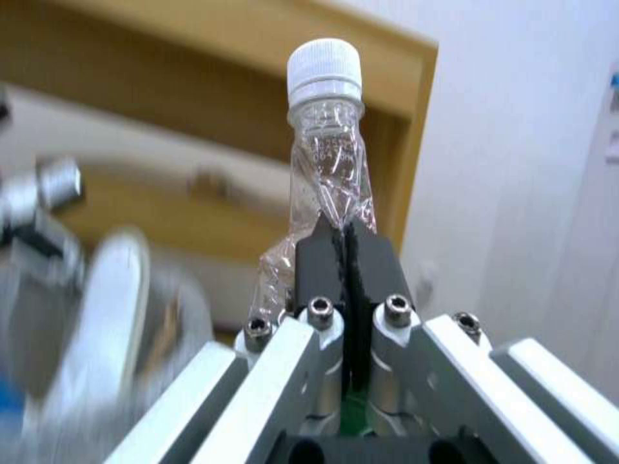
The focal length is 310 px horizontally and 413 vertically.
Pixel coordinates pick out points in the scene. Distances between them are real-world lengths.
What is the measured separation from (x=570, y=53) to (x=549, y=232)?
63.8 cm

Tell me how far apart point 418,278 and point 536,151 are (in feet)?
2.439

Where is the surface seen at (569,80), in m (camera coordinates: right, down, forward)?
(1.230, -0.531, 1.477)

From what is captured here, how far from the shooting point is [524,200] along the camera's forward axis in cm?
150.8

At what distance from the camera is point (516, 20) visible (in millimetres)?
1378

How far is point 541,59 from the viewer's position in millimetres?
1431

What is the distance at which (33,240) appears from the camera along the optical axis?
1.194ft

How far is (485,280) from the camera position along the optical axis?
1.498 meters

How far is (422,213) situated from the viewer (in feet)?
4.607

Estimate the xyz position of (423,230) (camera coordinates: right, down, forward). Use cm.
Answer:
(51.3, 0.1, 141.2)

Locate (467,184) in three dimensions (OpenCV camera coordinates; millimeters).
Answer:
(726, -157, 1438)

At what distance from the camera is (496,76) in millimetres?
1398

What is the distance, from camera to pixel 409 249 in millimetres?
1394

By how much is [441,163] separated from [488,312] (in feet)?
1.999

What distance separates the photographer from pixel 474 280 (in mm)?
1484

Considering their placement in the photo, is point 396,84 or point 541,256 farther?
point 541,256

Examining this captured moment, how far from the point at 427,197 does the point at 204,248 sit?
1.078 meters

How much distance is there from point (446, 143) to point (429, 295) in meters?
0.523

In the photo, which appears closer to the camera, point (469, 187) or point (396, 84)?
point (396, 84)

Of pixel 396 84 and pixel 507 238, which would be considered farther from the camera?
pixel 507 238

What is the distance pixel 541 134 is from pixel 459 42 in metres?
0.551
